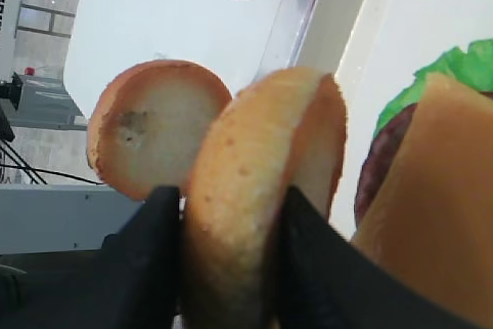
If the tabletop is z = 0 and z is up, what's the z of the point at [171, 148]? About 0.052 m
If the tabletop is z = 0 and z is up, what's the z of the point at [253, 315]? About 0.139 m
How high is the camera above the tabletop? About 0.202 m
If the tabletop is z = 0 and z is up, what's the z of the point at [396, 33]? About 0.000 m
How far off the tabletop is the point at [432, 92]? About 0.052 m
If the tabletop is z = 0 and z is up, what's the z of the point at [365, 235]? About 0.053 m
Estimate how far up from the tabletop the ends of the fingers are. About 0.131 m
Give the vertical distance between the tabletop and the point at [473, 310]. About 0.053 m
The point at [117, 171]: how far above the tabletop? About 0.084 m
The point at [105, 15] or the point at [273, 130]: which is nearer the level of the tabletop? The point at [105, 15]
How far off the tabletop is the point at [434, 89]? About 0.052 m
